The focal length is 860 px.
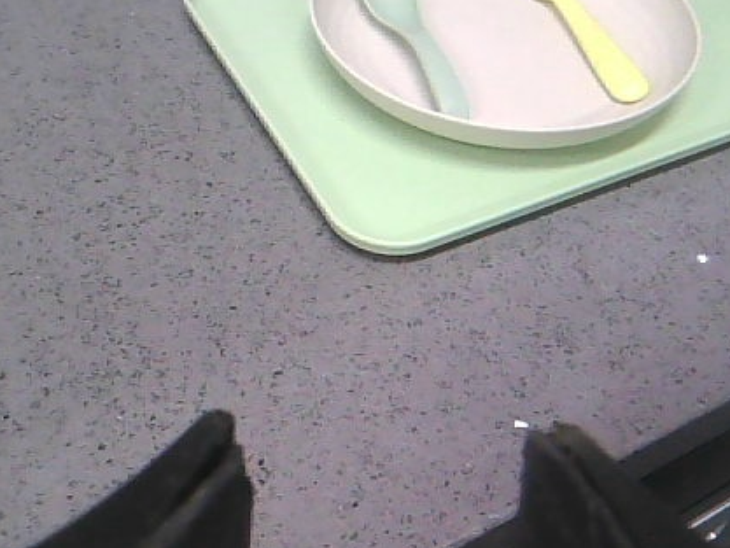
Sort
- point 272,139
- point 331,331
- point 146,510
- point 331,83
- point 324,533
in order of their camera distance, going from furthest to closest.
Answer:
point 331,83 > point 272,139 > point 331,331 > point 324,533 > point 146,510

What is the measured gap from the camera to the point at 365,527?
312mm

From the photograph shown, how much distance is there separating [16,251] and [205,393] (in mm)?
118

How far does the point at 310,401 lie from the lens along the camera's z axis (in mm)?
346

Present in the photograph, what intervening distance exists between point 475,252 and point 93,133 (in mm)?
206

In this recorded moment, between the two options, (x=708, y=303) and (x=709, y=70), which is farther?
(x=709, y=70)

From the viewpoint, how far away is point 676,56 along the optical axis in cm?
47.9

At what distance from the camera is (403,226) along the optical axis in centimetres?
41.0

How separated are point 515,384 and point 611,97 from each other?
20.5cm

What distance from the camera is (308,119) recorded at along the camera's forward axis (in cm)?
46.0

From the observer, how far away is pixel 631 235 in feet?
1.363

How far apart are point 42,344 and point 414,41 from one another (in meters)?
0.255

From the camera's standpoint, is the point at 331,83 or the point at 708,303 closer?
the point at 708,303

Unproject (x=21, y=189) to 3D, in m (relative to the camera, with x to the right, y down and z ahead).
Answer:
(-0.163, -0.040, 0.421)

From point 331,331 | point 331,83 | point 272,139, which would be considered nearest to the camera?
point 331,331

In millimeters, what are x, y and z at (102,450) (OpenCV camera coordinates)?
(-99, 67, 330)

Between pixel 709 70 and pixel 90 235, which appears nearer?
pixel 90 235

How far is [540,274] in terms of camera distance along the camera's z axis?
0.396 m

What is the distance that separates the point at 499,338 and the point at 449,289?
0.112 ft

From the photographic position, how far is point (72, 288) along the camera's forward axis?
381 mm

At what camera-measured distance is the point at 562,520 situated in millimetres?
102

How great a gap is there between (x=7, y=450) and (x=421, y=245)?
0.189 meters

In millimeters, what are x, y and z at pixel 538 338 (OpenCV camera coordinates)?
(76, 28, 371)
